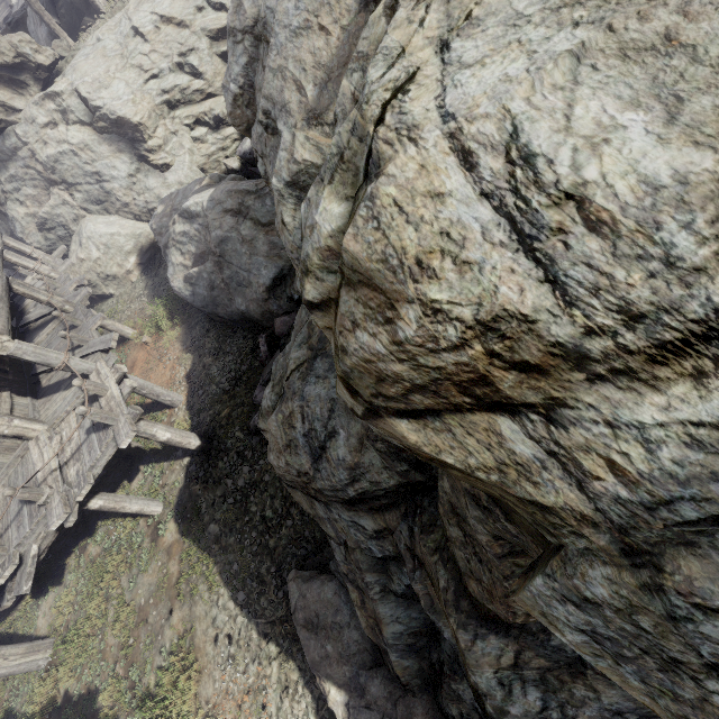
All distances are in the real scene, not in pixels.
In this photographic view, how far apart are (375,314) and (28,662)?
1427 cm

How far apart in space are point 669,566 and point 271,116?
177 inches

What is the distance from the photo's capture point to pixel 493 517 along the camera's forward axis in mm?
2277

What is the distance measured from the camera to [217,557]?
851cm

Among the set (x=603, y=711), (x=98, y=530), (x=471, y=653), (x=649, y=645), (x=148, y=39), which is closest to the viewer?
(x=649, y=645)

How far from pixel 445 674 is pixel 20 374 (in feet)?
44.9

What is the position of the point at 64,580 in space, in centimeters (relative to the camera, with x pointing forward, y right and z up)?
(1059, -869, -651)

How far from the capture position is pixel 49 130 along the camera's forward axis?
14.1 m

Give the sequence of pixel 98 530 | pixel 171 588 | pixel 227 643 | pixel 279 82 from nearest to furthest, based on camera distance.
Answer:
pixel 279 82 → pixel 227 643 → pixel 171 588 → pixel 98 530

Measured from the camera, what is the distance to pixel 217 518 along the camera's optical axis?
352 inches

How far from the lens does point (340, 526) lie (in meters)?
5.55

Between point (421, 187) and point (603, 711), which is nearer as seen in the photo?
point (421, 187)

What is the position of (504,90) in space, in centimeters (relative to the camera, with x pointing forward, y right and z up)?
(105, 42, 78)

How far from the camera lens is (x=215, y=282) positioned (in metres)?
10.6

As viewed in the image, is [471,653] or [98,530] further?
[98,530]

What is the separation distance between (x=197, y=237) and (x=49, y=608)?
1159cm

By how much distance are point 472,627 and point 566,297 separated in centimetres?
339

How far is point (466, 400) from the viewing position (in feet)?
4.27

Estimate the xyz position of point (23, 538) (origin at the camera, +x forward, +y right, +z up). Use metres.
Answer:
(7.86, -7.36, -3.92)

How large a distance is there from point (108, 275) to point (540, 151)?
18.6 meters

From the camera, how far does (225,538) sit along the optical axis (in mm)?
8617

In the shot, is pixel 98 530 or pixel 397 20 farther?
pixel 98 530

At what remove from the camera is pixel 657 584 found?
47.1 inches
